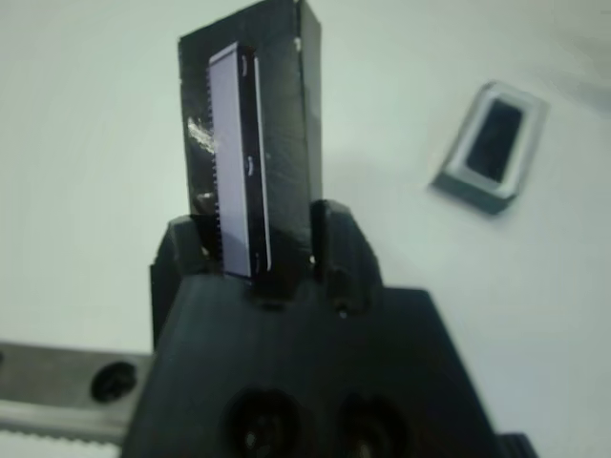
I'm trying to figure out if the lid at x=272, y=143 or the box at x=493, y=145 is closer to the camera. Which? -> lid
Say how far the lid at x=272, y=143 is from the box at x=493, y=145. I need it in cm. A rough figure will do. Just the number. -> 19
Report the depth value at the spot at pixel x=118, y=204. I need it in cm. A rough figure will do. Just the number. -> 21
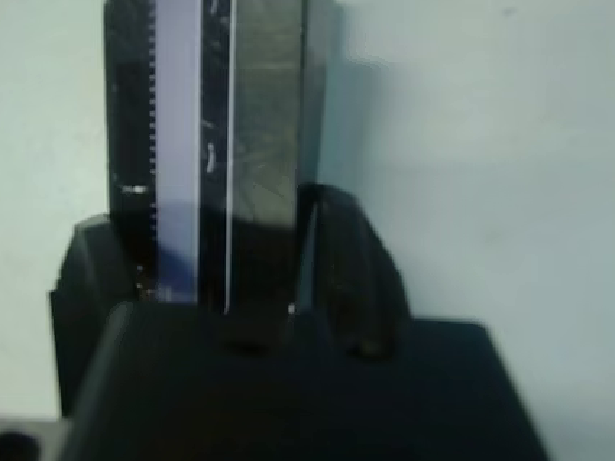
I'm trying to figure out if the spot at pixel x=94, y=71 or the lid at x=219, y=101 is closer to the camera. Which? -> lid at x=219, y=101
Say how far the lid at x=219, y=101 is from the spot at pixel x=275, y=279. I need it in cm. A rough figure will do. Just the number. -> 4
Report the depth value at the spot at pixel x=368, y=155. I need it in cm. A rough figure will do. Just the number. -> 15
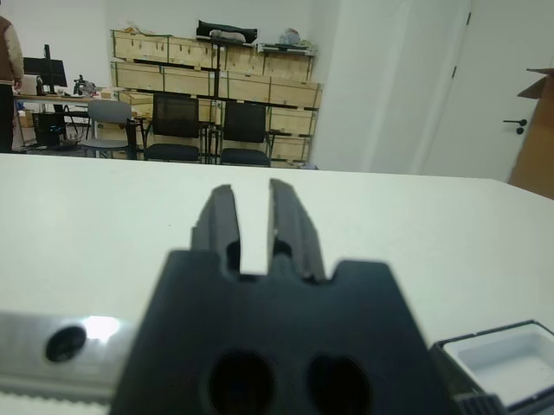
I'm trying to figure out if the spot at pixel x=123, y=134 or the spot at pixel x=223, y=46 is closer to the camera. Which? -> spot at pixel x=123, y=134
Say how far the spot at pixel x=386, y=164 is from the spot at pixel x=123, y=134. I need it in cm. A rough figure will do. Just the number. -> 299
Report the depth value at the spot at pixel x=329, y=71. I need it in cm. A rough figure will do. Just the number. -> 287
